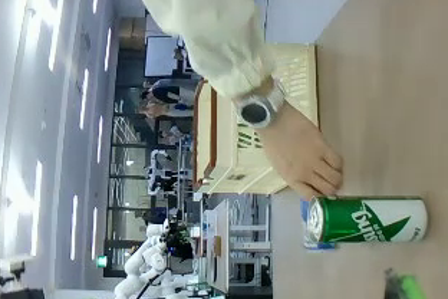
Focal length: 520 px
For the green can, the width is five centimetres.
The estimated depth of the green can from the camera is fifty-six centimetres.
